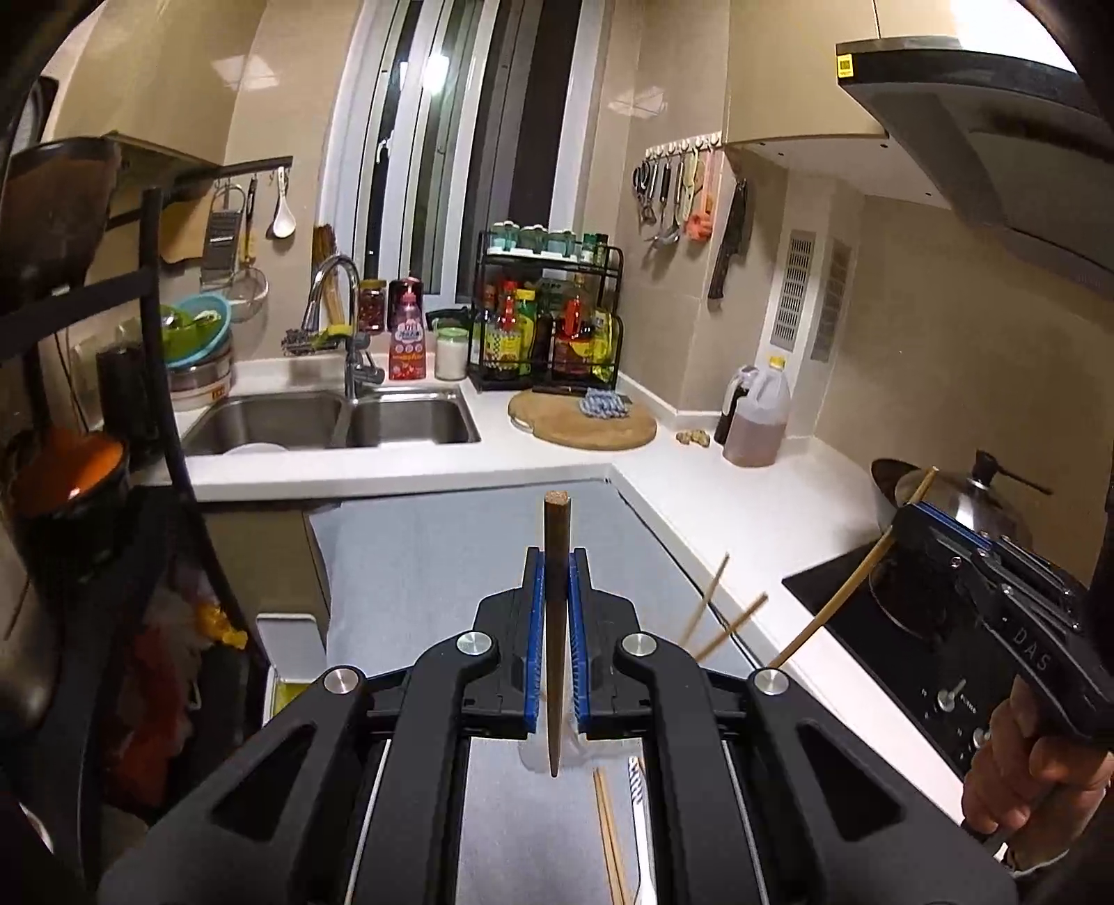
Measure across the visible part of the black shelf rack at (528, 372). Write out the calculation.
Actual span ≈ 42.1 cm
Edge pixels: (470, 310), (621, 319)
Span in the image = √((621 - 470)² + (319 - 310)²) = 151 px
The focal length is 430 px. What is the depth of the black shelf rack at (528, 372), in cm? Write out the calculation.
Depth = focal length · actual span / span in the image = 430 · 42.1 / 151 = 119.9 cm
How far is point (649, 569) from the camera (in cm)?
62.4
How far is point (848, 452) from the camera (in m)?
0.883
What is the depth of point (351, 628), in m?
0.453
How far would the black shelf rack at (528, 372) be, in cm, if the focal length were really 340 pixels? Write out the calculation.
Depth = focal length · actual span / span in the image = 340 · 42.1 / 151 = 94.8 cm
